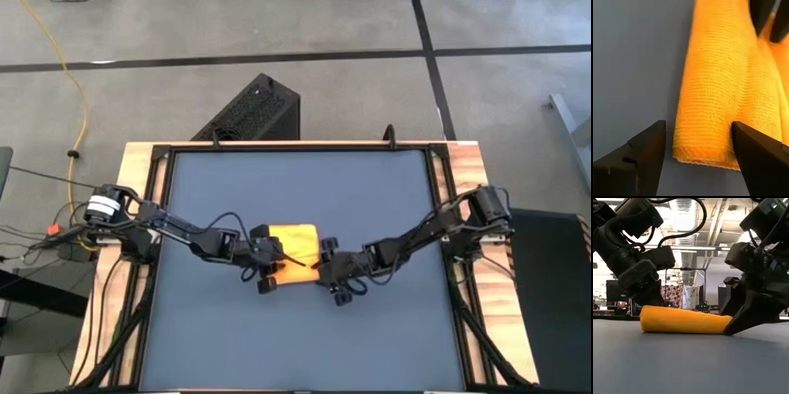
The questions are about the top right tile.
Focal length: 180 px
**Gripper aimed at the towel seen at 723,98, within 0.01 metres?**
no

